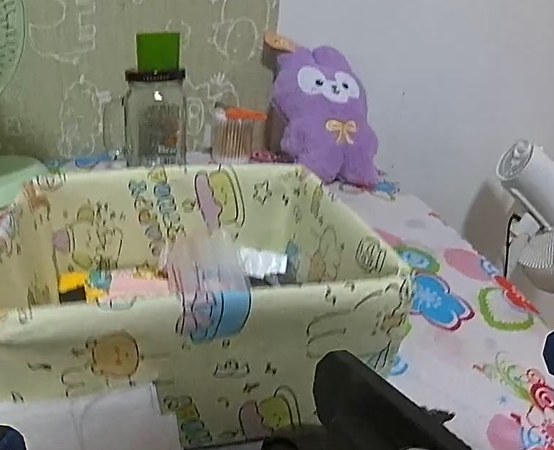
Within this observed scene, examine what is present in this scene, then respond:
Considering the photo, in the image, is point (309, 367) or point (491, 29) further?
point (491, 29)

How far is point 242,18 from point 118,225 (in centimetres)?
44.7

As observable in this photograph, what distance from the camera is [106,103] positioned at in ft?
1.961

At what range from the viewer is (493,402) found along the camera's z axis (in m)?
0.254

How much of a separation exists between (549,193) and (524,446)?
576mm

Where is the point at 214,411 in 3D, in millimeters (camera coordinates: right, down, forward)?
(-27, 84, 185)

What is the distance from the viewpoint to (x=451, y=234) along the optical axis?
0.491 meters

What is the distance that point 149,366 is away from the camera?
160 mm

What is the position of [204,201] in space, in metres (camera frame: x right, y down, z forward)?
(-0.048, -0.016, 0.297)

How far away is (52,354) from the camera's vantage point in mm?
143

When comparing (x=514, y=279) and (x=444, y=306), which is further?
(x=514, y=279)

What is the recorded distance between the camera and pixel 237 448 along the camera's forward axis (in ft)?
0.675

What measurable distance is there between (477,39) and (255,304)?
77.0 centimetres

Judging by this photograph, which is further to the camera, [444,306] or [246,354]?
[444,306]

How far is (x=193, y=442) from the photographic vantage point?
193mm

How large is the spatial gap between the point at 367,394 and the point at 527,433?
9.10 inches

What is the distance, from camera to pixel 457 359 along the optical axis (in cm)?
29.0
